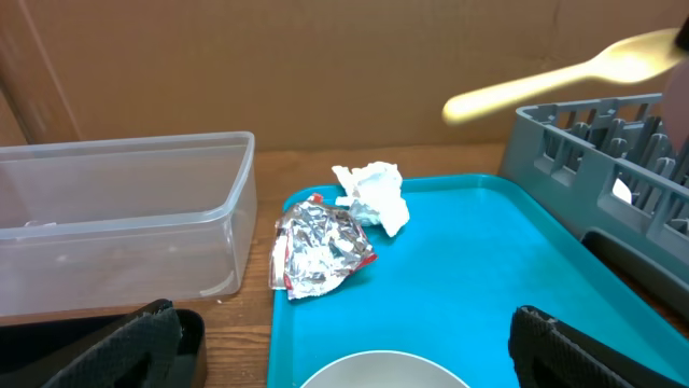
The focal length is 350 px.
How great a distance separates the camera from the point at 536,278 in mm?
332

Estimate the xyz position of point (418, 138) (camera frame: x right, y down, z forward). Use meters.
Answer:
(0.127, -0.100, 0.618)

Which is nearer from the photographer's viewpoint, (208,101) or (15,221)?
(15,221)

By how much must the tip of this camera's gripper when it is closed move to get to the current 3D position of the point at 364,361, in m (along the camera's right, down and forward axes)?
(0.013, 0.075, 0.133)

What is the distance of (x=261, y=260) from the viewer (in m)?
0.369

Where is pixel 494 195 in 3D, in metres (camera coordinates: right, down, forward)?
(0.195, 0.000, 0.460)

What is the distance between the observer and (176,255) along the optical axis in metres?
0.285

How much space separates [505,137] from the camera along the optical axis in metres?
0.619

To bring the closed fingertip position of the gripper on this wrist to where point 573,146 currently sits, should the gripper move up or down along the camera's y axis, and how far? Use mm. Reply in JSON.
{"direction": "up", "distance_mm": 86}

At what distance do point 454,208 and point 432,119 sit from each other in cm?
21.9

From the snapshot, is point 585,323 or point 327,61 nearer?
point 585,323

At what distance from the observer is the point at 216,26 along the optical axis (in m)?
0.525

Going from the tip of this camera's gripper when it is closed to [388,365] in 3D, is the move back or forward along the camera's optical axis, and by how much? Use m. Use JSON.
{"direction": "forward", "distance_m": 0.137}

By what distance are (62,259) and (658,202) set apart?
1.600ft

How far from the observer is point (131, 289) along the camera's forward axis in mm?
303

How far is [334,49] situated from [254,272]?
365 mm

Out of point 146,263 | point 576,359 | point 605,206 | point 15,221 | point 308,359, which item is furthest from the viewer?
point 15,221

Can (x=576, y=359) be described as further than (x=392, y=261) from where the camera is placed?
No

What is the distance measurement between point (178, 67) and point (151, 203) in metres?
0.243

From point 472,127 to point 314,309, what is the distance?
447 mm

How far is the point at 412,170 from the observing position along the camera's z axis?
0.537m

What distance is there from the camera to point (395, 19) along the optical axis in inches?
20.49

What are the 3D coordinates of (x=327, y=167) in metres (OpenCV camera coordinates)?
(-0.029, -0.044, 0.557)

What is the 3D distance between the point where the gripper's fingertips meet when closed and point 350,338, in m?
0.201

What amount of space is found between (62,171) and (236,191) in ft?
0.886

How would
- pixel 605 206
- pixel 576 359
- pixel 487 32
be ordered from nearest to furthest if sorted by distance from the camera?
1. pixel 576 359
2. pixel 605 206
3. pixel 487 32

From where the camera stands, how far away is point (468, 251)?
1.201ft
